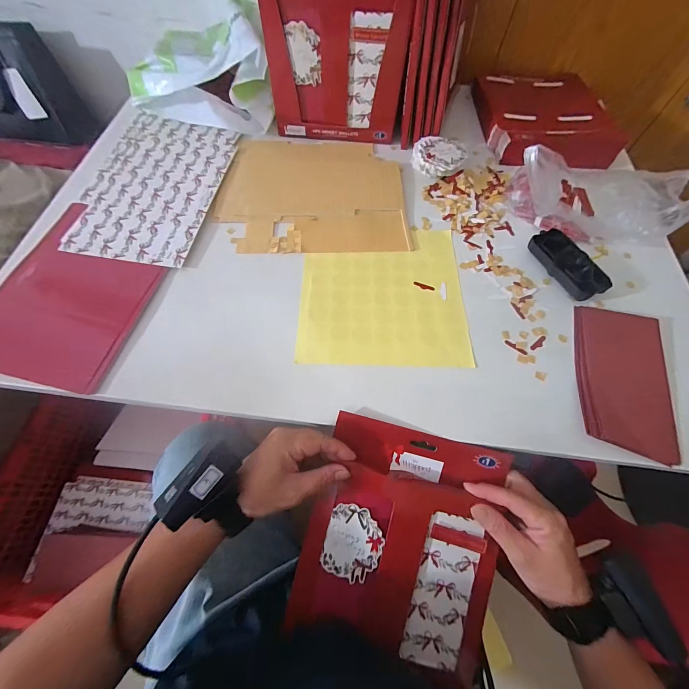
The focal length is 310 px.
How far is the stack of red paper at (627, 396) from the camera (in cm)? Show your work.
Edges: (574, 308), (678, 465)
Physical size ≈ 22.1 cm
Size in the image = √((678 − 574)² + (465 − 308)²) = 188 px
Depth = focal length × physical size ÷ size in the image = 310 × 22.1 ÷ 188 = 36.4 cm
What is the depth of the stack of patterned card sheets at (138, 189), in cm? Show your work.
Edges: (59, 248), (238, 135)
Physical size ≈ 32.9 cm
Size in the image = √((238 − 59)² + (248 − 135)²) = 212 px
Depth = focal length × physical size ÷ size in the image = 310 × 32.9 ÷ 212 = 48.1 cm
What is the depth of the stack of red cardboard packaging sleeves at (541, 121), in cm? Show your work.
Edges: (481, 130), (622, 131)
Physical size ≈ 25.8 cm
Size in the image = √((622 − 481)² + (131 − 130)²) = 141 px
Depth = focal length × physical size ÷ size in the image = 310 × 25.8 ÷ 141 = 56.7 cm
